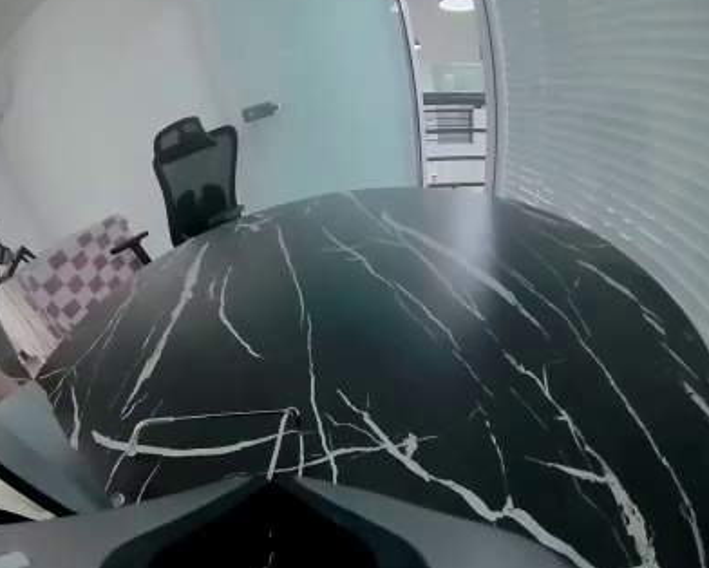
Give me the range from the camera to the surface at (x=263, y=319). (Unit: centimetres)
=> 25
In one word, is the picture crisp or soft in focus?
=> Soft
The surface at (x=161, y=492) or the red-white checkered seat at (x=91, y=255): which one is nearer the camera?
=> surface at (x=161, y=492)
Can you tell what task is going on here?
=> No, no clear task is visible
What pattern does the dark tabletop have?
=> White marble-like veins
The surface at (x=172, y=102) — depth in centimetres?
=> 129
